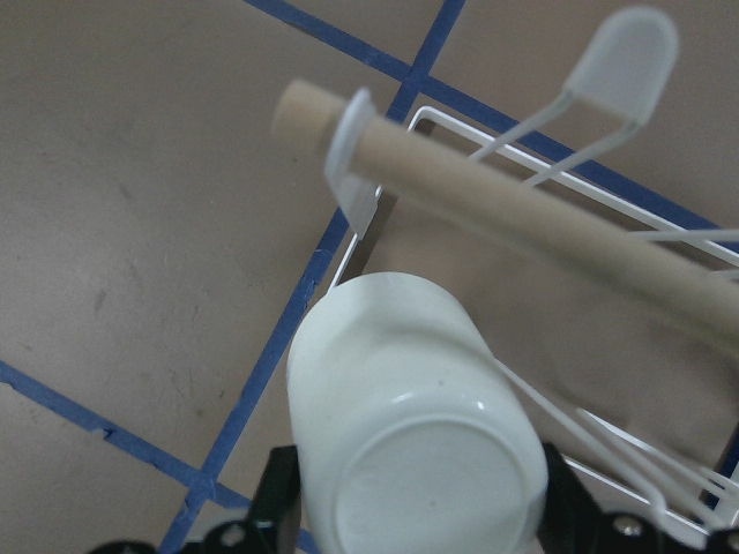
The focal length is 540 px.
Query: Point to the IKEA cup, then give the depth in cm.
Result: 404,417, 12.7 cm
Query: For this image, determine the depth of point 547,296. Use cm.
Result: 27.4
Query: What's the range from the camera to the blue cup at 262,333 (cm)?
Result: not visible
Query: What's the straight distance from point 120,469 over to point 435,27 (cm)?
Result: 28.1
